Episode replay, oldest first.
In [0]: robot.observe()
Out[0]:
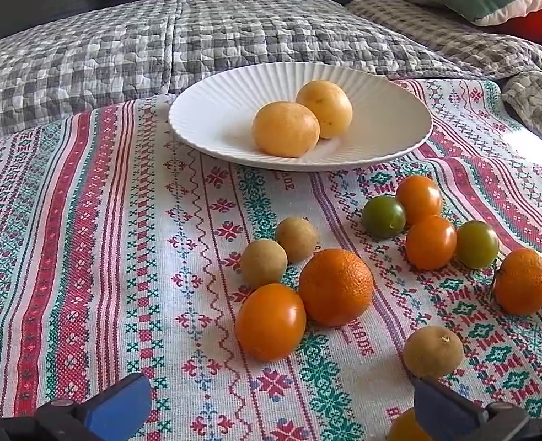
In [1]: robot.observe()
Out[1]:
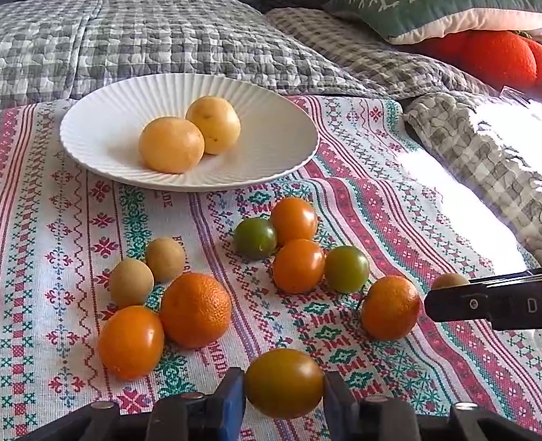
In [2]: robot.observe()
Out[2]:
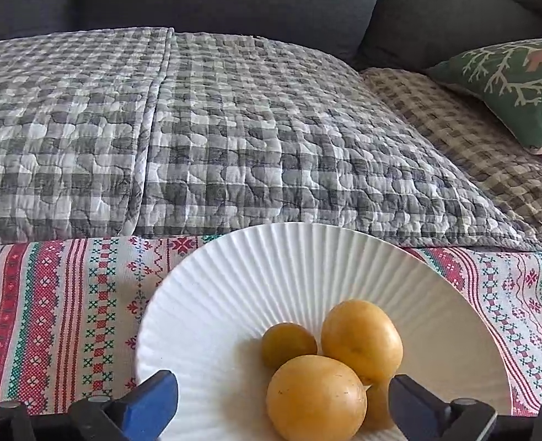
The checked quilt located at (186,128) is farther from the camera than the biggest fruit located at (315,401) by 16 cm.
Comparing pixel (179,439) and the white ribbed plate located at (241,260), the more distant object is the white ribbed plate located at (241,260).
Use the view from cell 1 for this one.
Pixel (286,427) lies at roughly 18 cm from the camera.
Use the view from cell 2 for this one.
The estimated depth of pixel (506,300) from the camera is 32 cm.
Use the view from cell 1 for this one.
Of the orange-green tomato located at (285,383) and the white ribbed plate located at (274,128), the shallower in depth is the orange-green tomato.
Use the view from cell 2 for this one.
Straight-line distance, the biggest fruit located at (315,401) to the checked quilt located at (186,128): 25 cm.
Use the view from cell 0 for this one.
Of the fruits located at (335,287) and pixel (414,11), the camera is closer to the fruits located at (335,287).
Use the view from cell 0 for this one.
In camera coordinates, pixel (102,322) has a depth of 20 cm.
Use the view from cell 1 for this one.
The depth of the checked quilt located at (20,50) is 38 cm.
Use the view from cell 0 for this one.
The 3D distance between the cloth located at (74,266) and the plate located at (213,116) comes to 17 cm.
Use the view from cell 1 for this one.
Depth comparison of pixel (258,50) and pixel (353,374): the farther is pixel (258,50).
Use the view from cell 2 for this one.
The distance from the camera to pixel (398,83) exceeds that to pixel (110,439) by 62 cm.
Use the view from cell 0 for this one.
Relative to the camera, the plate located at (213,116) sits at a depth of 34 cm.
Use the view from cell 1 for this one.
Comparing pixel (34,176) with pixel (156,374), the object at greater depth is pixel (34,176).
